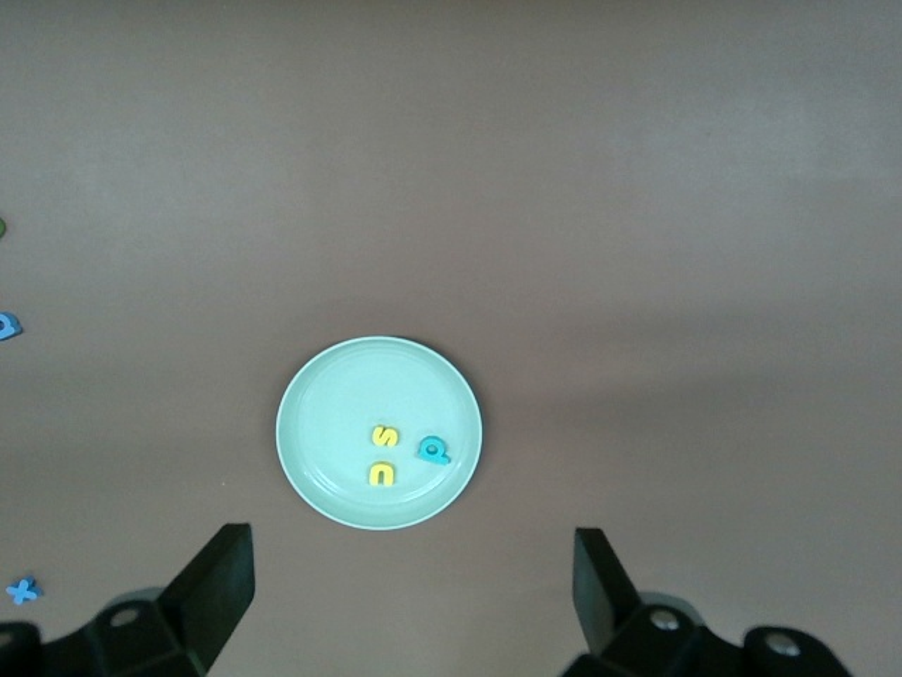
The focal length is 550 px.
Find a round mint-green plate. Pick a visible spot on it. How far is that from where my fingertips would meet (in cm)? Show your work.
Where the fingertips would meet: at (418, 539), depth ≈ 16.4 cm
Round mint-green plate: at (364, 384), depth ≈ 53.7 cm
Ahead = object depth - fingertip depth = 53.7 - 16.4 = 37.3 cm
Right of the fingertips ≈ -7.8 cm
Down from the fingertips ≈ -1.7 cm
Straight-line distance = √(ahead² + right² + down²) = √(37.3² + (-7.8)² + (-1.7)²) = 38.1 cm
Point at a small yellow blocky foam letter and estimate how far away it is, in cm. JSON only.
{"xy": [381, 473], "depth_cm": 55.4}
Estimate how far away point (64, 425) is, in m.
0.536
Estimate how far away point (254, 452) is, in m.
0.551
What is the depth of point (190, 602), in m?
0.114
